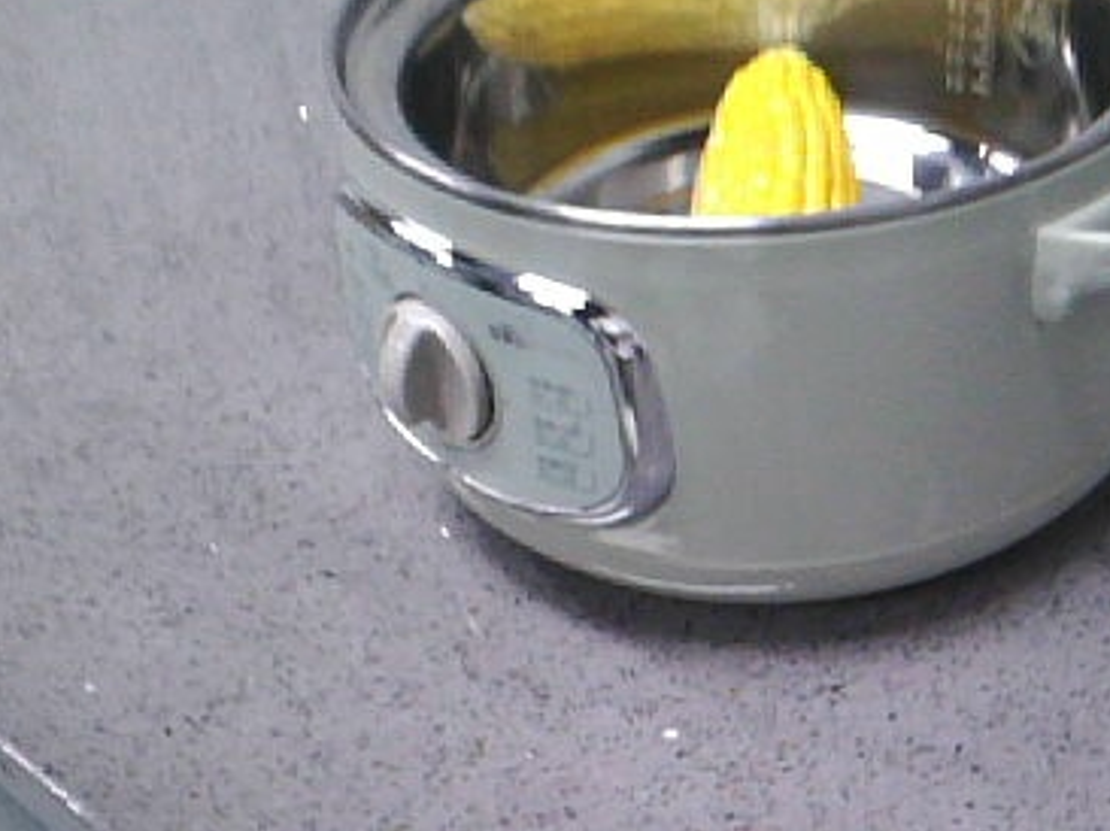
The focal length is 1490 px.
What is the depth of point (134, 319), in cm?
56.7
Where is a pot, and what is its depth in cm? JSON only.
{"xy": [841, 401], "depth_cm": 35.6}
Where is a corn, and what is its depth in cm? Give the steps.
Location: (780, 150)
Endpoints: (711, 130), (844, 130)
Size in the image = 844 - 711 = 133 px
Physical size ~ 4.2 cm
Distance = focal length * physical size / size in the image = 1490 * 4.2 / 133 = 47.1 cm
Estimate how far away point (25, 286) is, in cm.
59.1
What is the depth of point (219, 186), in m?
0.638
